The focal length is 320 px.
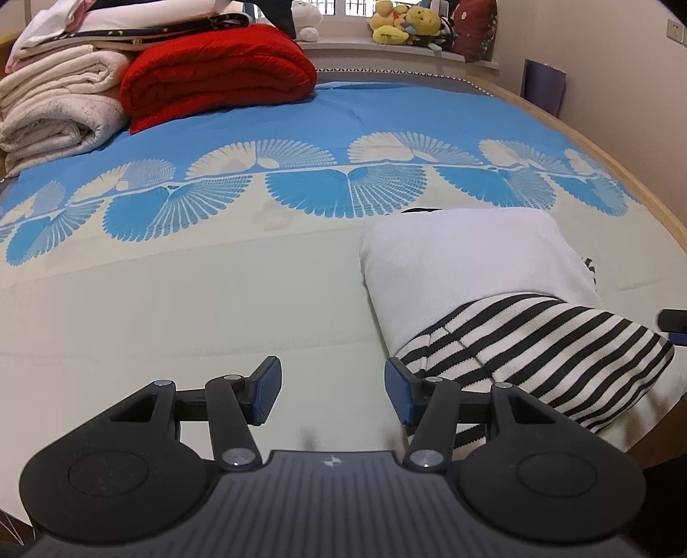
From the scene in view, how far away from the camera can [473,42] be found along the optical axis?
1067 mm

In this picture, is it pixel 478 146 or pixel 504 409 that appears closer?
pixel 504 409

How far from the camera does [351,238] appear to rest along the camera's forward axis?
38.2 cm

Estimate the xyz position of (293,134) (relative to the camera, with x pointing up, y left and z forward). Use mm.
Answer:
(331, 88, 634)

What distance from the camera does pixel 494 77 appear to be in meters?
1.197

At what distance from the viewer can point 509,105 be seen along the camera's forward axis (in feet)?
3.116

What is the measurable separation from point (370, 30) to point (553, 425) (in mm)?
1687

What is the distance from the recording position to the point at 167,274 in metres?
0.345

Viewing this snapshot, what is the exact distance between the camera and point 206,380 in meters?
0.259

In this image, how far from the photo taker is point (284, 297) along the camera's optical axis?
319 mm

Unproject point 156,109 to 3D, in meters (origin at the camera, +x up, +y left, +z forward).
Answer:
(0.510, 0.513, 0.709)

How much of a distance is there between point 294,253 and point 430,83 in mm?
1143

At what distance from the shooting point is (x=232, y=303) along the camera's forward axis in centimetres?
31.7

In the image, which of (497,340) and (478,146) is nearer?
(497,340)

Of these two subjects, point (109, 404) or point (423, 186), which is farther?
point (423, 186)

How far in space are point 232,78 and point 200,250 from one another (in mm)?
627

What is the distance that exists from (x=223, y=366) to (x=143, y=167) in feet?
1.745

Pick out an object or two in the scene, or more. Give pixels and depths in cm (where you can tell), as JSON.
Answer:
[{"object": "plain white panel", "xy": [472, 274]}, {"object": "folded red blanket", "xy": [214, 72], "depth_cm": 66.6}, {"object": "bed sheet", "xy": [180, 301], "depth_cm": 31.9}]
